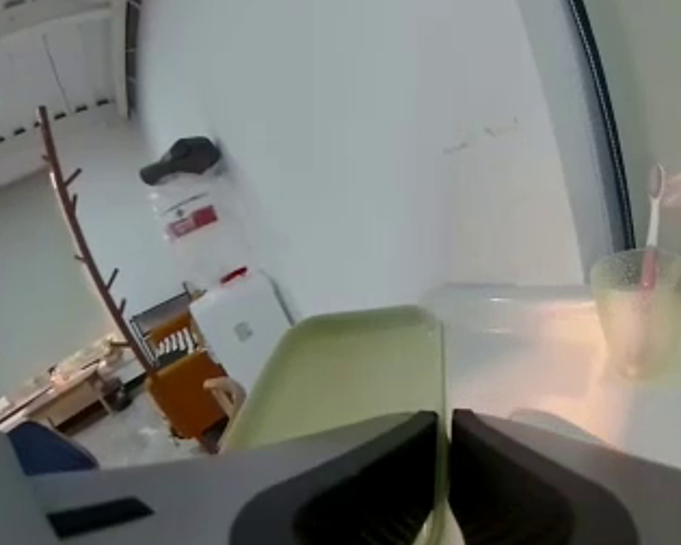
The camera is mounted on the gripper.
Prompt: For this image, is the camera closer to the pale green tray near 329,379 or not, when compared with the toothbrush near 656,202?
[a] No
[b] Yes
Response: [b] Yes

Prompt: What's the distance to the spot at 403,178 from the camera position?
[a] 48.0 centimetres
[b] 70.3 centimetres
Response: [a] 48.0 centimetres

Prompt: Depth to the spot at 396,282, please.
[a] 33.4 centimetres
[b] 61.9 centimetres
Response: [b] 61.9 centimetres

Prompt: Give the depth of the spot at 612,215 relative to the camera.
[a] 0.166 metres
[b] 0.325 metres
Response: [b] 0.325 metres

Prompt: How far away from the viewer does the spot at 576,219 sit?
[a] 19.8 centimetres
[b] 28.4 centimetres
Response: [b] 28.4 centimetres

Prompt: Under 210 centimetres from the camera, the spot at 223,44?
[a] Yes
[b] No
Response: [a] Yes

